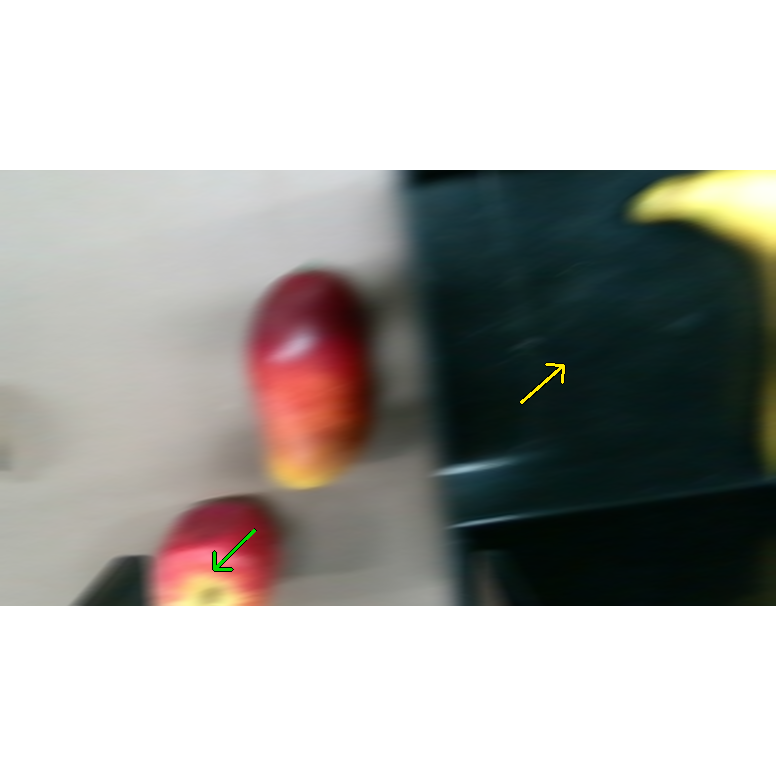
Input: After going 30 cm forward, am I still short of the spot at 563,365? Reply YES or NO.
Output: NO.
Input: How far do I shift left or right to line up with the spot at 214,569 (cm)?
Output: Left: 6.2 cm.
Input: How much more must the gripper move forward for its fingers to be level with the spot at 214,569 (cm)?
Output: 12.2 cm.
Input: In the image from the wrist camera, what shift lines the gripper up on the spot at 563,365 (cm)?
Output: Right: 13.4 cm, then up: 4.3 cm.
